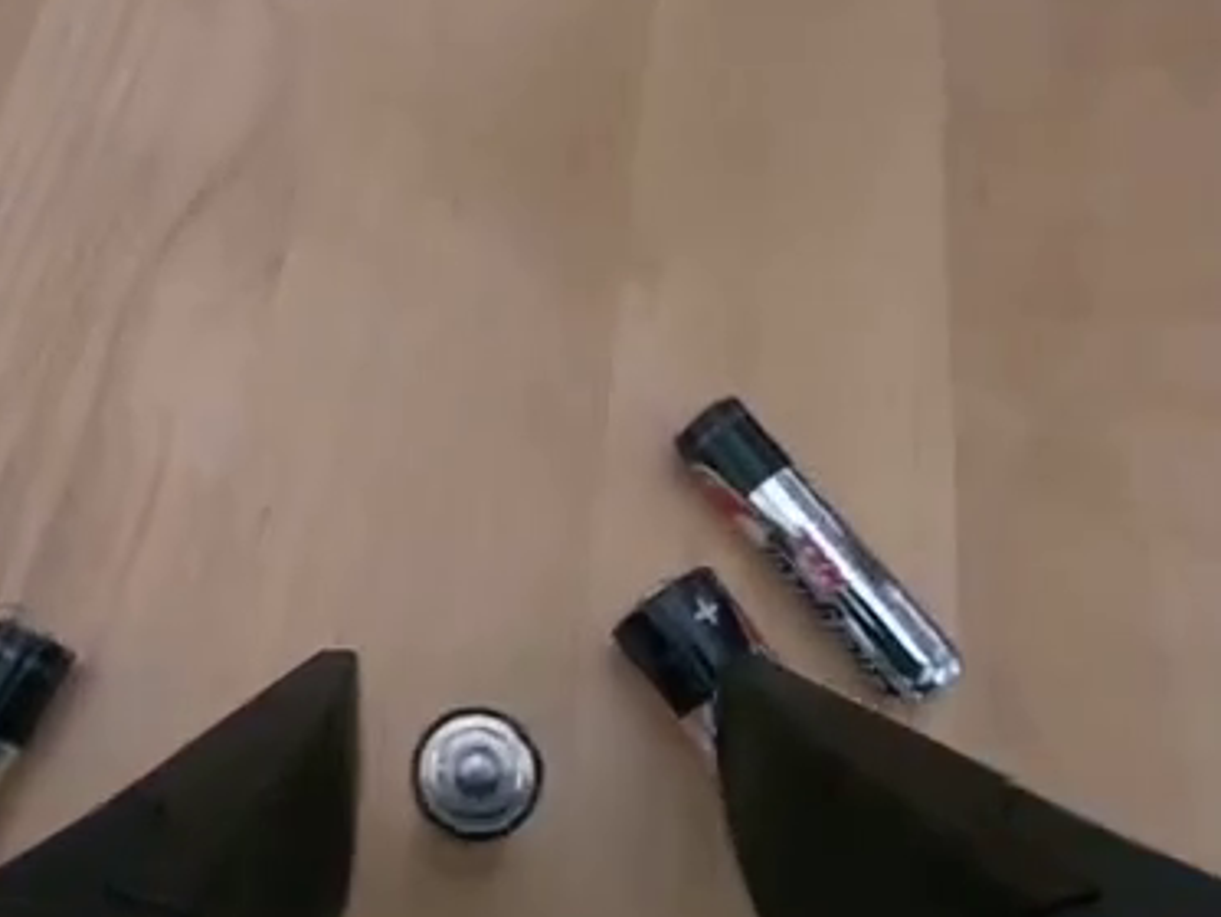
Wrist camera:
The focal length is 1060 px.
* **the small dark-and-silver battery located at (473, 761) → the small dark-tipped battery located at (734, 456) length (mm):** 64
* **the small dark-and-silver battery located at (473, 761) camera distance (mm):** 81
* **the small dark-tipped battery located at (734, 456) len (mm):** 42
